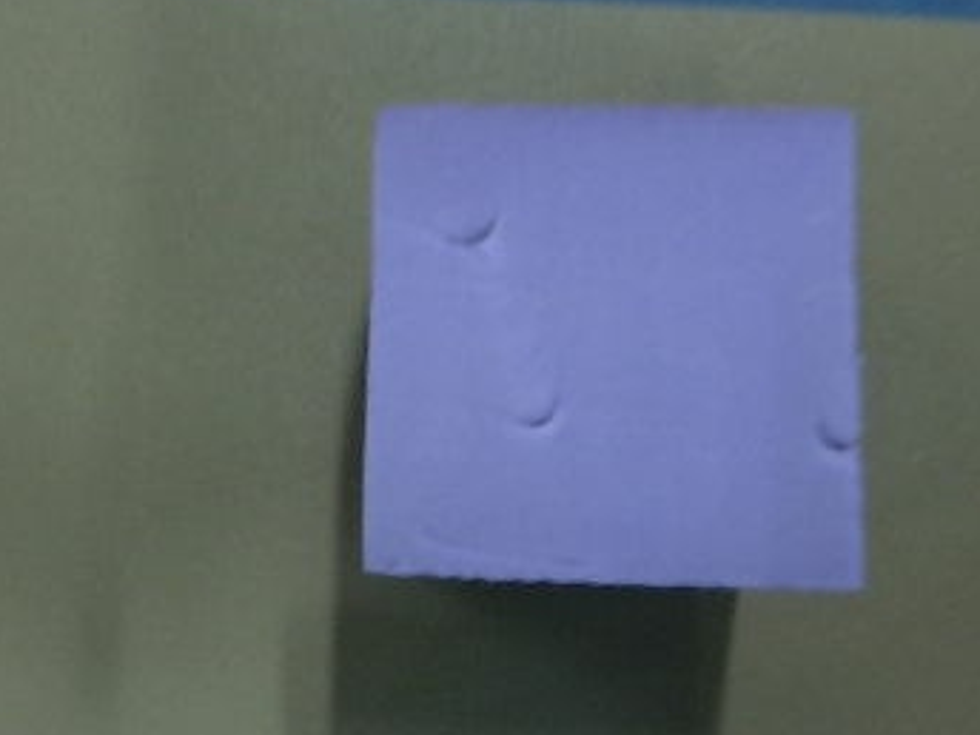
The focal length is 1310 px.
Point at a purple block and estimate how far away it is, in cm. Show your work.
Pixel: (616, 374)
Opposite edges: (373, 343), (857, 349)
Size in the image = sqrt((857 - 373)^2 + (349 - 343)^2) = 484 px
Actual size ≈ 6.7 cm
Depth = focal length * actual size / size in the image = 1310 * 6.7 / 484 = 18.1 cm
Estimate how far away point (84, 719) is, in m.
0.25
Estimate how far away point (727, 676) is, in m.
0.24
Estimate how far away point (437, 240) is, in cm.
19.0
